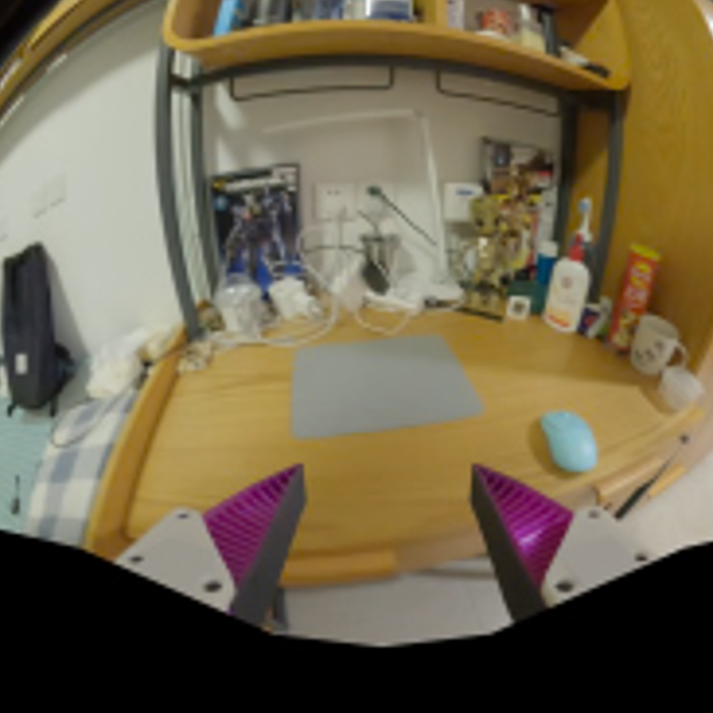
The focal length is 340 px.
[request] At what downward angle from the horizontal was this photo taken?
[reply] 35 deg.
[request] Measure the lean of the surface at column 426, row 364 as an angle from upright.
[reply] 90 deg.
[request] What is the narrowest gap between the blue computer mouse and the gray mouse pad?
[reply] 92 millimetres.
